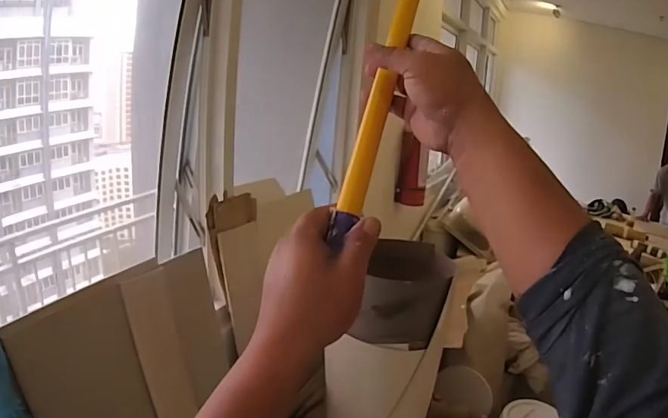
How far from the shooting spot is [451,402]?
72.87 inches

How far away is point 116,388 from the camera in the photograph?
2.920ft

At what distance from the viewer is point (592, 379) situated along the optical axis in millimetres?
253

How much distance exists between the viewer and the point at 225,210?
1.242m

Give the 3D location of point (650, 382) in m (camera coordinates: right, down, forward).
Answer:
(0.192, 0.101, 0.219)

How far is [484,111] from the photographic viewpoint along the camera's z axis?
33.6 centimetres

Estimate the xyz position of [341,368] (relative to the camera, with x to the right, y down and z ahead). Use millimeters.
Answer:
(16, 399, 1119)

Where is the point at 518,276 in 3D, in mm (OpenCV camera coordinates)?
(134, 48, 317)

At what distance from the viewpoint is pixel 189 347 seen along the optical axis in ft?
3.563

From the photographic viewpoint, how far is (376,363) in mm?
1058

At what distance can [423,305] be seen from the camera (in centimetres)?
103.4

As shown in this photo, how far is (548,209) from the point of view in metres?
0.299
